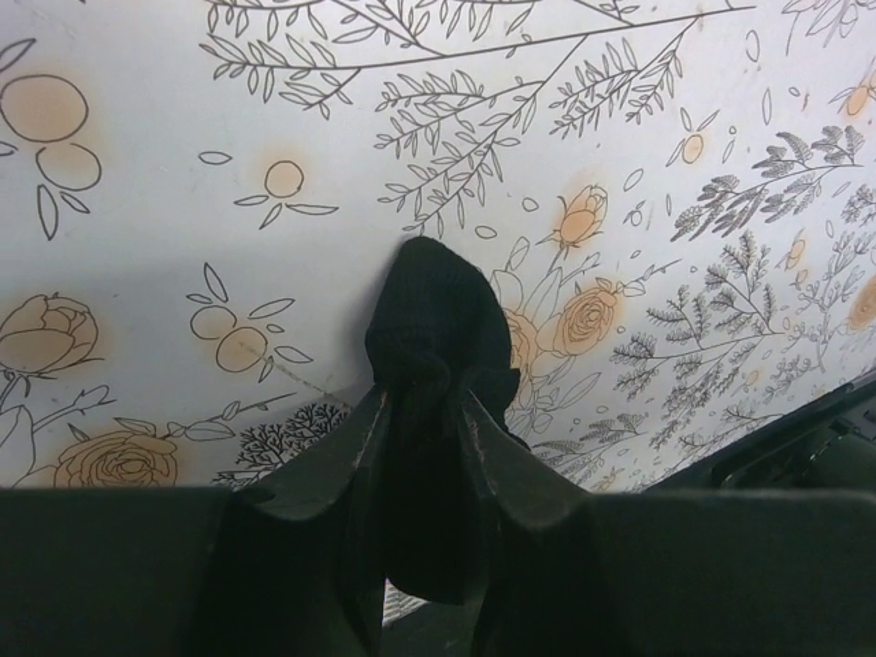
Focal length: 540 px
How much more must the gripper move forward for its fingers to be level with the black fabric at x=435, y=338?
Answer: 0.6 cm.
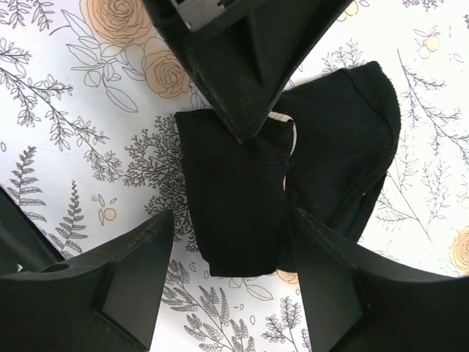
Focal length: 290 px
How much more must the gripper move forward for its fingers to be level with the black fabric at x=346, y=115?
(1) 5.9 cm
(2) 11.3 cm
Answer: 1
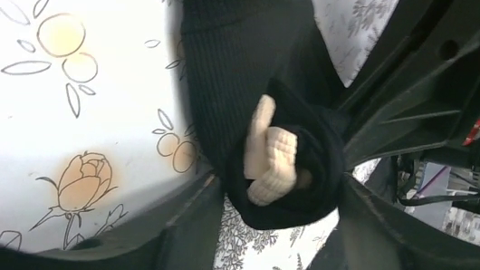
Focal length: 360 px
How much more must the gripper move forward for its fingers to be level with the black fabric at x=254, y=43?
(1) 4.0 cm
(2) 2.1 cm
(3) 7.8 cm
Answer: 1
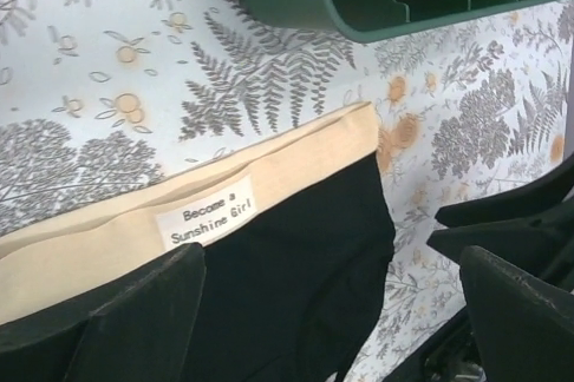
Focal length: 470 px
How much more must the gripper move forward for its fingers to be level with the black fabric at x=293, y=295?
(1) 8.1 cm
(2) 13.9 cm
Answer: 1
